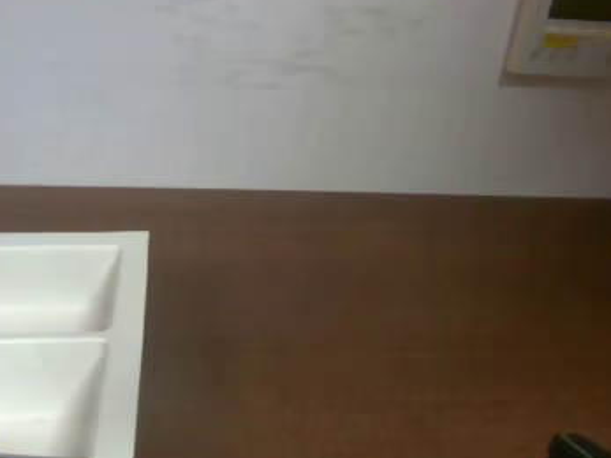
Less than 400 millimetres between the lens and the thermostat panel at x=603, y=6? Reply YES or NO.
NO
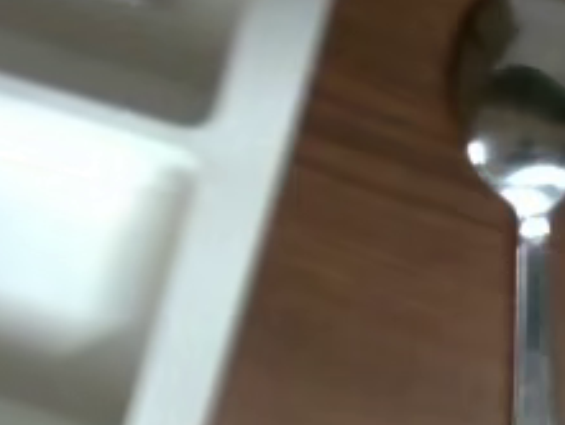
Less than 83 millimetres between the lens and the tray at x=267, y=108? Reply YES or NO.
NO
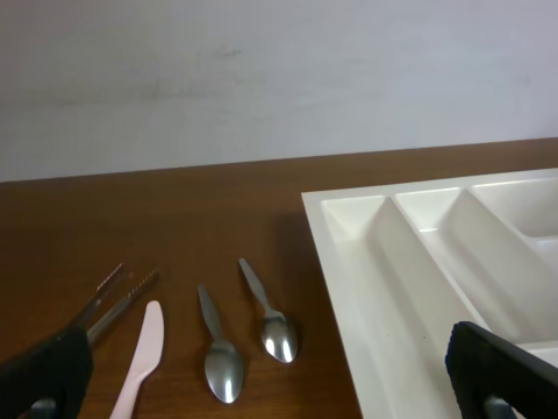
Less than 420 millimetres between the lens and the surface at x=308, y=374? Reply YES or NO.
YES
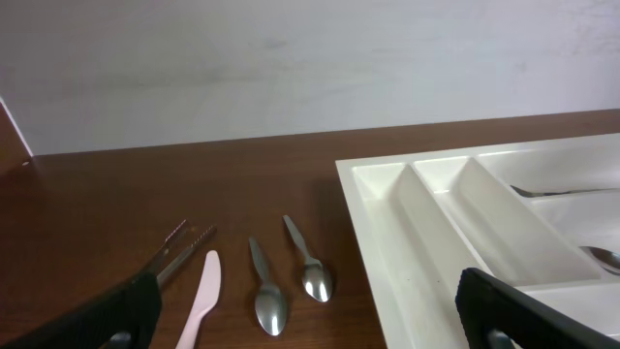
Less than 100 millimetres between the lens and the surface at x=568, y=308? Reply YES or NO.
NO
